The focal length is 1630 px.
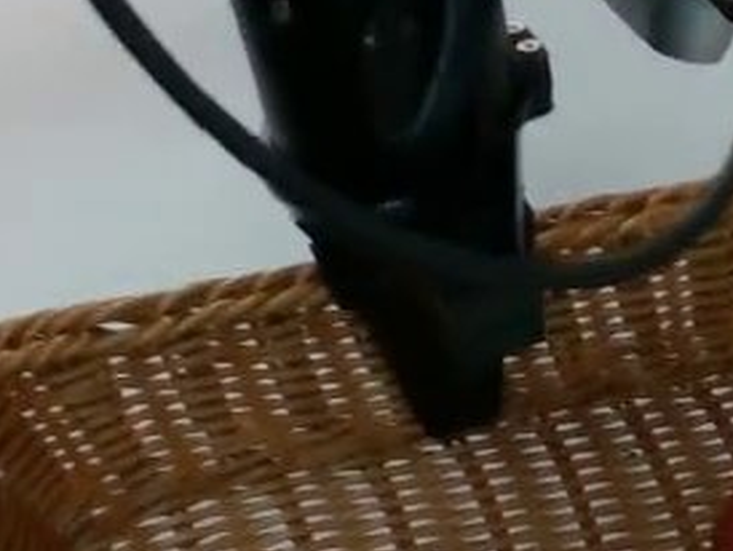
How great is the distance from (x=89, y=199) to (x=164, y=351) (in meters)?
0.150

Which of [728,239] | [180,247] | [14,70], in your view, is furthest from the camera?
[14,70]

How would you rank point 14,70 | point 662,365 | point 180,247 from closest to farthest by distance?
point 662,365 < point 180,247 < point 14,70

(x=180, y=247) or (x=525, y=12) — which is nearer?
(x=180, y=247)

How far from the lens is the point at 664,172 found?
2.069 feet

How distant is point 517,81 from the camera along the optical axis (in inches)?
15.18

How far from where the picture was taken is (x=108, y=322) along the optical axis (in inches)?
18.26

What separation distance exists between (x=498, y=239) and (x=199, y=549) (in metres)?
0.169

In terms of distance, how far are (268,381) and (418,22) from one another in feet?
0.538

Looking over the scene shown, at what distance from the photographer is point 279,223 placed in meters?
0.607

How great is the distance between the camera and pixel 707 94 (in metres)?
0.657

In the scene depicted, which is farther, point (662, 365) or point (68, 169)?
point (68, 169)

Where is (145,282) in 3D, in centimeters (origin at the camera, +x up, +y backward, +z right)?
(-0.3, -58.8, -7.8)

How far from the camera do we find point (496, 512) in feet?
1.694

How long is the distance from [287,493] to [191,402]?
50 mm

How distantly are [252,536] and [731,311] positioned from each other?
6.68 inches

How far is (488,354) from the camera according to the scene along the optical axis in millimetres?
399

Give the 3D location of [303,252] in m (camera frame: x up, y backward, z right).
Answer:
(0.008, -0.599, -0.023)

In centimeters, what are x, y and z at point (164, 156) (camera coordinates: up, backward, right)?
(4.4, -62.5, -7.5)

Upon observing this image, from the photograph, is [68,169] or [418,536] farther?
[68,169]

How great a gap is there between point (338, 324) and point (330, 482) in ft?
0.219

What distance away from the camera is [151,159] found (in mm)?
623

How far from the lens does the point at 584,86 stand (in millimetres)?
656
